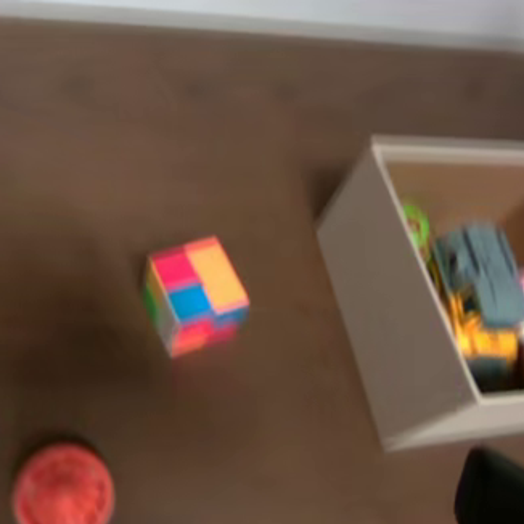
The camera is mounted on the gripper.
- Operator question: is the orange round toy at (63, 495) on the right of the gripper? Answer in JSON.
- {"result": false}
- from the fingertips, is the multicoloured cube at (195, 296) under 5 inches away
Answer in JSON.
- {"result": false}
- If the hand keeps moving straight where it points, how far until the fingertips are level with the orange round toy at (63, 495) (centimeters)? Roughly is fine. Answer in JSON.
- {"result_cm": 13}
